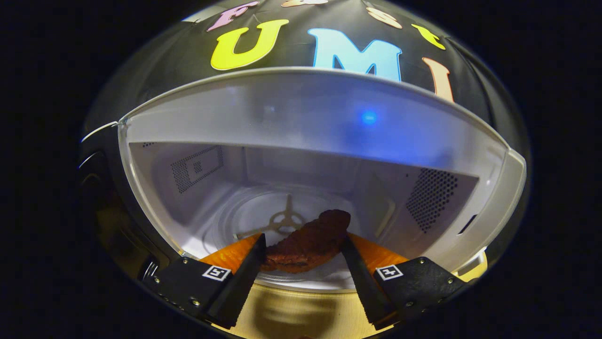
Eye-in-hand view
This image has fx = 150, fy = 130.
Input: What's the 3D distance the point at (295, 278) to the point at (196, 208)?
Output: 17.9 cm
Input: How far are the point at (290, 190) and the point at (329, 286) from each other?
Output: 21.5 cm
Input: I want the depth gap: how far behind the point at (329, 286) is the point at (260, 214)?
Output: 11.9 cm
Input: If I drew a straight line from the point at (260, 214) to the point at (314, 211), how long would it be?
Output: 9.1 cm
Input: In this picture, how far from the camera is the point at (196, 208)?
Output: 18.7 cm
